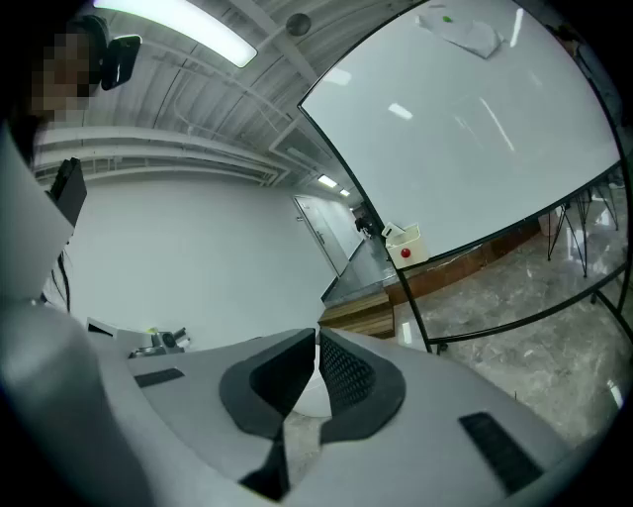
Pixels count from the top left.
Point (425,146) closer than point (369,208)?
yep

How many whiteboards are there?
There is one whiteboard.

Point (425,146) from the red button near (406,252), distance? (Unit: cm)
37.0 centimeters

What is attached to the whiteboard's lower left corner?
A small cream box with a red button

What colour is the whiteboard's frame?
Black

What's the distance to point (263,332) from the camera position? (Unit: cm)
141.2 centimeters

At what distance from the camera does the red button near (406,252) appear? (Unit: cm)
44.2 centimeters

